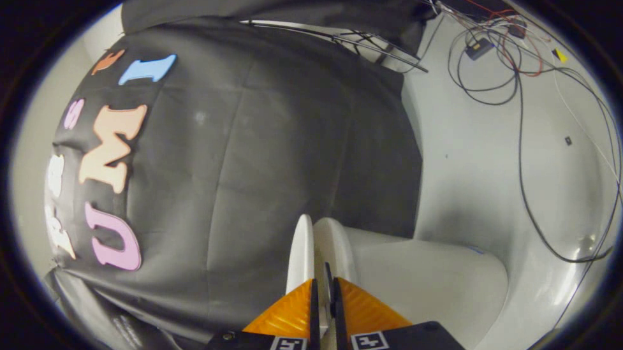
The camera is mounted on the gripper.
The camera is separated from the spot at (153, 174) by 22.4 inches.
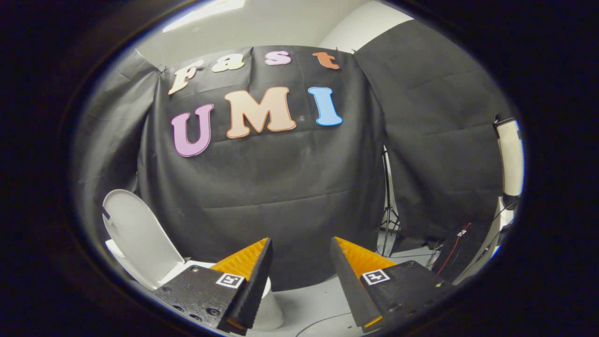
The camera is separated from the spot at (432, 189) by 28.8 inches.
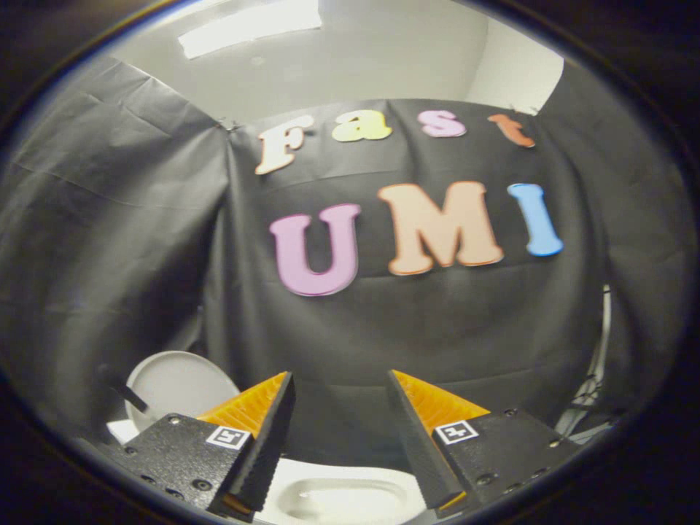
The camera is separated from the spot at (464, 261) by 25.8 inches.
